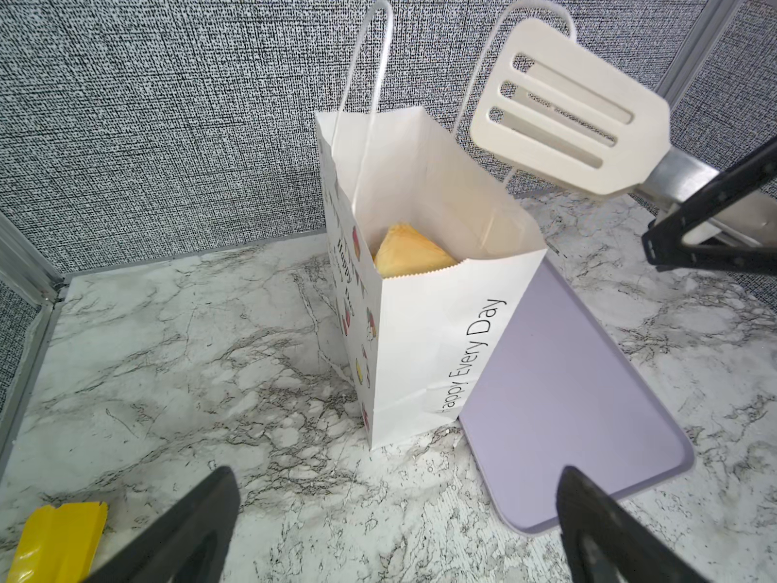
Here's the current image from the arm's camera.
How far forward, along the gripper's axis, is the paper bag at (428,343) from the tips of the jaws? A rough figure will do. About 0.15 m.
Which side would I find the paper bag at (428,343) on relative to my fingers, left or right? Right.
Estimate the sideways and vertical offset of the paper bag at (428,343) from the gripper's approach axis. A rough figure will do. 0.03 m right, then 0.06 m down.
